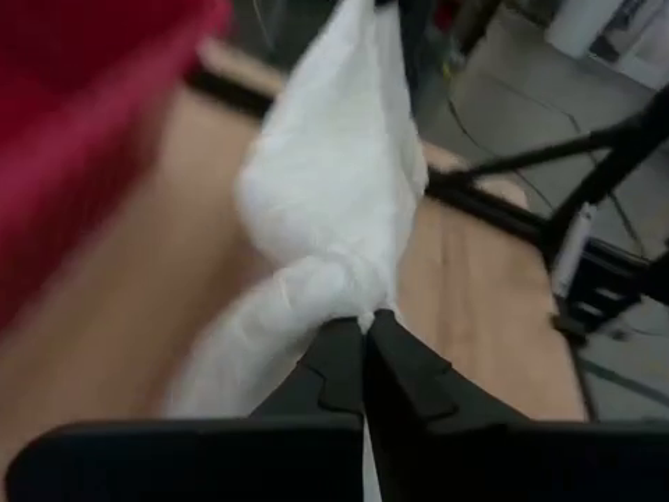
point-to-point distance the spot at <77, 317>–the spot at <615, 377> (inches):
91
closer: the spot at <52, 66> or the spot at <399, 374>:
spot at <399, 374>
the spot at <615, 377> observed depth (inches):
81
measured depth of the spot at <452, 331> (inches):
22
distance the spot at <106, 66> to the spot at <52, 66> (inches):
3
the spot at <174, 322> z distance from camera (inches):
16
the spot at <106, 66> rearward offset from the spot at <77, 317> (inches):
6
